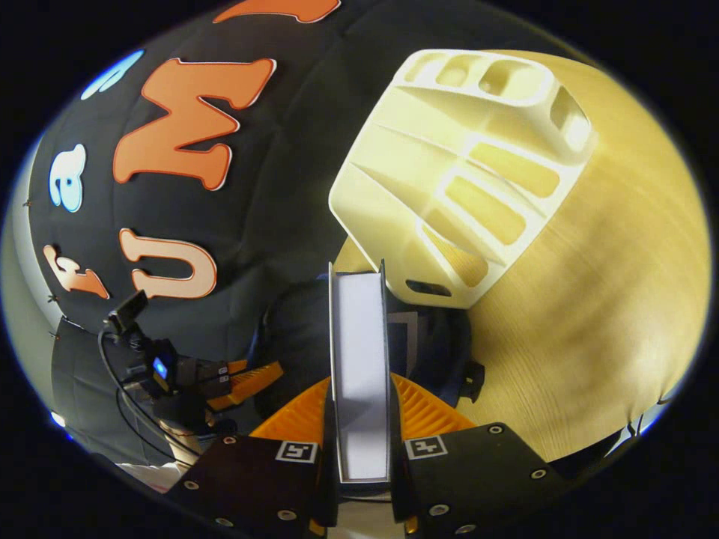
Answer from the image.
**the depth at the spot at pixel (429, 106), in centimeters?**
roughly 27.0 cm

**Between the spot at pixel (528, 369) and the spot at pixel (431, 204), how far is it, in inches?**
roughly 13.4 in

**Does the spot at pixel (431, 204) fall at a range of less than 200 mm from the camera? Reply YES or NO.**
NO

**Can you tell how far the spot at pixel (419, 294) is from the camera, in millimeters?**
roughly 271 mm

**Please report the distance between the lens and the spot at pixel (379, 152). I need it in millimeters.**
roughly 322 mm

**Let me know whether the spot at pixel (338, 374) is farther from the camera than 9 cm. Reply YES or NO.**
YES

